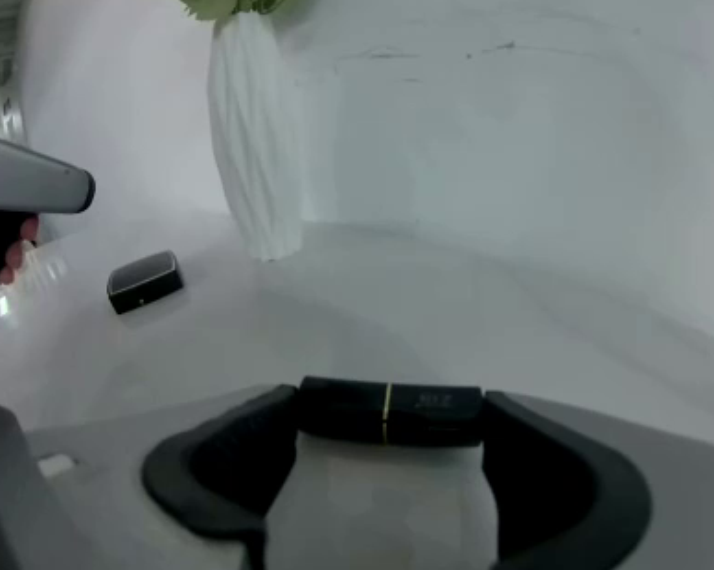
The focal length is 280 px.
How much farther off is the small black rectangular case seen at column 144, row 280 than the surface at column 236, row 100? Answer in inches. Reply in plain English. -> The additional distance from the camera to the small black rectangular case seen at column 144, row 280, beyond the surface at column 236, row 100, is 1.8 inches.
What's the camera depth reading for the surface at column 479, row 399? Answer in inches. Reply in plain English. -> The surface at column 479, row 399 appears at a camera distance of 3.6 inches.
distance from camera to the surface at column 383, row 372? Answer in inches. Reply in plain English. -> From the viewpoint of this photo, the surface at column 383, row 372 is 5.8 inches away.
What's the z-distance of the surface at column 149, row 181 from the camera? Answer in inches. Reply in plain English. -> The camera depth at the surface at column 149, row 181 is 18.8 inches.
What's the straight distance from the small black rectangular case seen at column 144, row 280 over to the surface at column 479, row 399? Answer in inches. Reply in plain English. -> The distance separating the small black rectangular case seen at column 144, row 280 and the surface at column 479, row 399 is roughly 10.3 inches.
